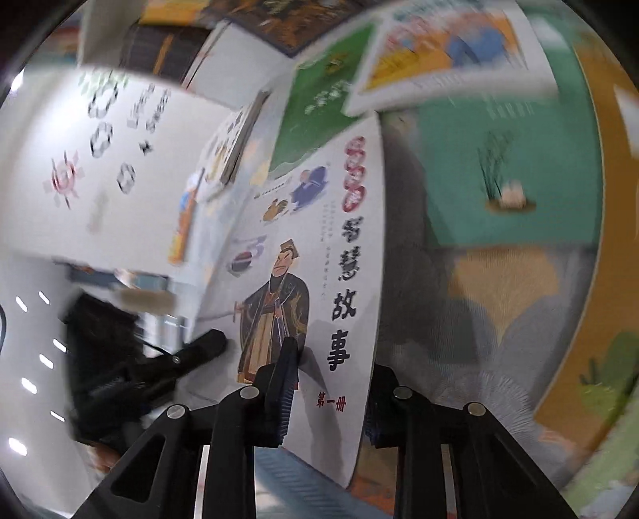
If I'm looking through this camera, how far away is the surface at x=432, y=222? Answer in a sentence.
The z-distance from the camera to the surface at x=432, y=222 is 119 mm.
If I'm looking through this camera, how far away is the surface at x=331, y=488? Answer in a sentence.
The z-distance from the camera to the surface at x=331, y=488 is 140 mm.
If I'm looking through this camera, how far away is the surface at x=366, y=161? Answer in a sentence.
The z-distance from the camera to the surface at x=366, y=161 is 134 mm.
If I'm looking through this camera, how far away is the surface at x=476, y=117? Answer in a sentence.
The z-distance from the camera to the surface at x=476, y=117 is 95 mm.
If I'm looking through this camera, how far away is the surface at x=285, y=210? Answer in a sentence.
The z-distance from the camera to the surface at x=285, y=210 is 192 mm.
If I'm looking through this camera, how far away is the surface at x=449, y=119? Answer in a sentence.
The z-distance from the camera to the surface at x=449, y=119 is 109 mm.
